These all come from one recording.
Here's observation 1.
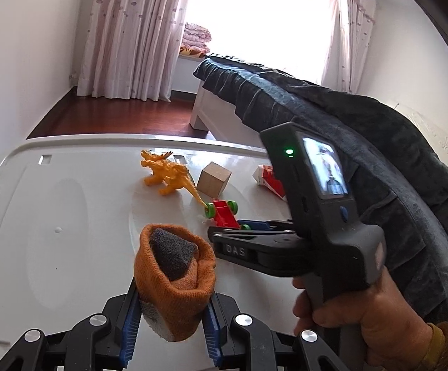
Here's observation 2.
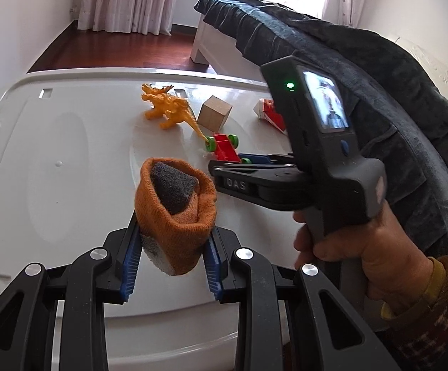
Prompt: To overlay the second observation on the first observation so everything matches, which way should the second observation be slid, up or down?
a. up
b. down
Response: b.

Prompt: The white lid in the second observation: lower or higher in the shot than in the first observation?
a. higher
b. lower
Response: a.

